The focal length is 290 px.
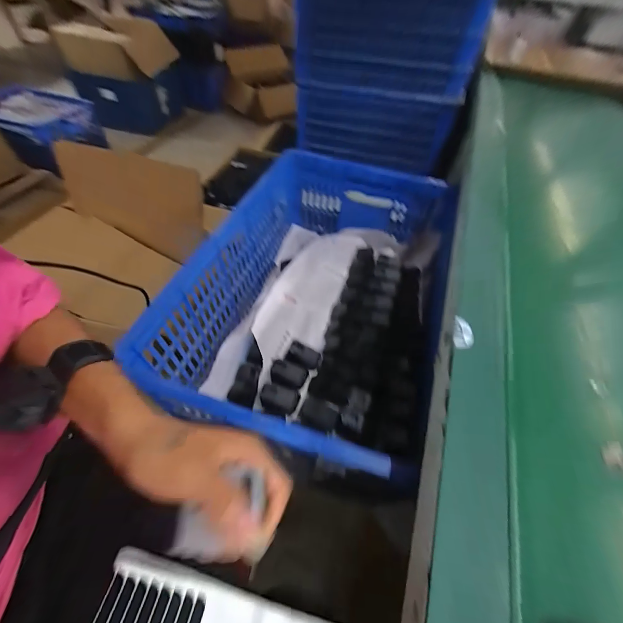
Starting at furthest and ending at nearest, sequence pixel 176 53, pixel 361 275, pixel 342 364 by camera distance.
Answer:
pixel 176 53 > pixel 361 275 > pixel 342 364

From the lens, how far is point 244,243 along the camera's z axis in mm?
643

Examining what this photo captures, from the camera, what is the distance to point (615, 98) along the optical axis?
2.889 feet

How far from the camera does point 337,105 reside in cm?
106.8

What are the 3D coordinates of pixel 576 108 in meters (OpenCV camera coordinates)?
(0.863, -0.662, 0.946)

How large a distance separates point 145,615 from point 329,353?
411 millimetres

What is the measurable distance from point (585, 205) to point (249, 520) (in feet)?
5.01

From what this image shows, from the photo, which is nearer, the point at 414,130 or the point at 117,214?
the point at 414,130

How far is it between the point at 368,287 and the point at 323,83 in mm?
852

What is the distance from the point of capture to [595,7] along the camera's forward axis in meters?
1.05

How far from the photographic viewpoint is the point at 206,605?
0.711 feet

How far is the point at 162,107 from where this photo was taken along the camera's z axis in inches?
84.50

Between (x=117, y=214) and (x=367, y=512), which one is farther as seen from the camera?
(x=117, y=214)

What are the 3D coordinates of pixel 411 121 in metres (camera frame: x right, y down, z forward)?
(0.361, -0.683, 1.043)

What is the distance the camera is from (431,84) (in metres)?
0.93

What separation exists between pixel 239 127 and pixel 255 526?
2390mm

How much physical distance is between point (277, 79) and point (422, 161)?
1.73 meters

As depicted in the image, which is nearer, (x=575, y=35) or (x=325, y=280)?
(x=325, y=280)

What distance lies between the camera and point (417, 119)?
1.03 m

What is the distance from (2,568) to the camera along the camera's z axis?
245 mm

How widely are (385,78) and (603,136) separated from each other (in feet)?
2.47

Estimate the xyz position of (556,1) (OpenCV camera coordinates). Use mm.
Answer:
(1003, -1269, 1191)

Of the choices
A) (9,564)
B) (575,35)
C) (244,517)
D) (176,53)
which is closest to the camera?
(244,517)
